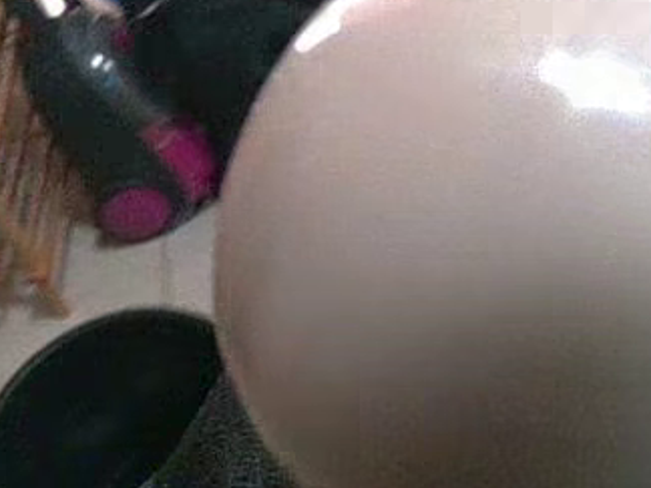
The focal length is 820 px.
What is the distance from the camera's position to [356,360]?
0.175 ft

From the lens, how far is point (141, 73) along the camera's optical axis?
40.04 inches

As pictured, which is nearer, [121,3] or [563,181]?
[563,181]

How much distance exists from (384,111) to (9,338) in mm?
1099

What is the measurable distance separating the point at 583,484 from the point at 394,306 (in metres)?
0.016

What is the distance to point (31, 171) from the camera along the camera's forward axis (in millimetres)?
1092

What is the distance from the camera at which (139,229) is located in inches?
44.09

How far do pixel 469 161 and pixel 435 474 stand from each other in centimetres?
2.1

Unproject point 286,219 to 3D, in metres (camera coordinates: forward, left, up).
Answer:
(0.056, 0.003, 0.002)

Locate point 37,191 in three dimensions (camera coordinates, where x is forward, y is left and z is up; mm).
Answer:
(1081, 371, 68)

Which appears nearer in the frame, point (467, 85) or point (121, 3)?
point (467, 85)

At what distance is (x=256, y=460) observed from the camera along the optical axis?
64 mm

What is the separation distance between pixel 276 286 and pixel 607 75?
26 mm

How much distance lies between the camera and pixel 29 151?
1.095 meters

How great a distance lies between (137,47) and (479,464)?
1013 mm

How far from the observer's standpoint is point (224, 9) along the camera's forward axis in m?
0.952

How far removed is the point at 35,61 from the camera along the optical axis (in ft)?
3.255

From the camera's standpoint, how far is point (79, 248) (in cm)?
115.0

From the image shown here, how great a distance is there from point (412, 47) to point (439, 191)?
1.0cm

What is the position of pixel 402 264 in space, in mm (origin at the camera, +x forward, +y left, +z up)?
(51, -5, -1)

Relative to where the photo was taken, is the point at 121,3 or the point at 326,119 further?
the point at 121,3
